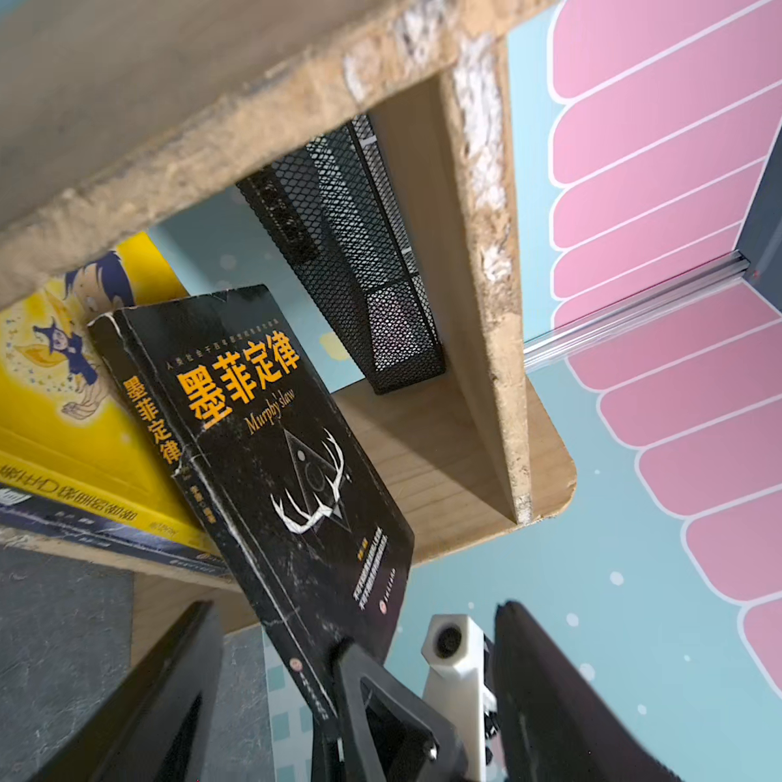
If the picture were reflected across its vertical centre line, is the black book at (217, 381) then to the right or left of the yellow book at (4, 405)? left
If the yellow book at (4, 405) slid into the black book at (217, 381), which way would the black book at (217, 381) get knocked from the camera's view, right or left? right
Suppose the black book at (217, 381) and the yellow book at (4, 405) were shifted, keeping their distances from the camera, so it looked straight through both. Which would be at the back, the yellow book at (4, 405) or the black book at (217, 381)? the black book
